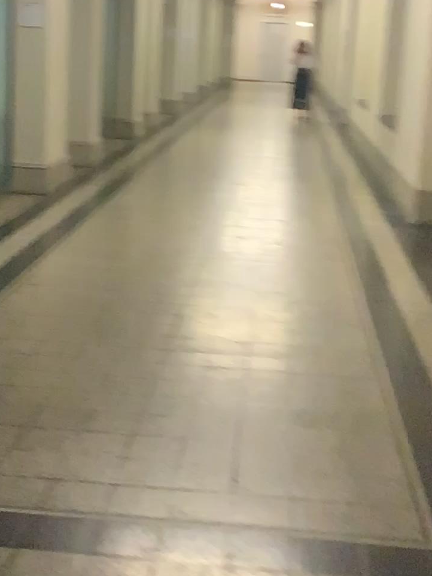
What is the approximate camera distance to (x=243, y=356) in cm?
449

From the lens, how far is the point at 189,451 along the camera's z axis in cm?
349

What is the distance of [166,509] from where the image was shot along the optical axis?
307 cm

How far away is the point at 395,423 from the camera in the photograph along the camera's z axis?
150 inches

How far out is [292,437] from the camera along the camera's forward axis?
3643 mm

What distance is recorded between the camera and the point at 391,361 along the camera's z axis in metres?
4.51

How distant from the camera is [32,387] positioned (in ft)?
13.1

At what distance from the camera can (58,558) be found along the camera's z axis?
9.09 feet

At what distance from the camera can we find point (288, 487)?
3263 mm
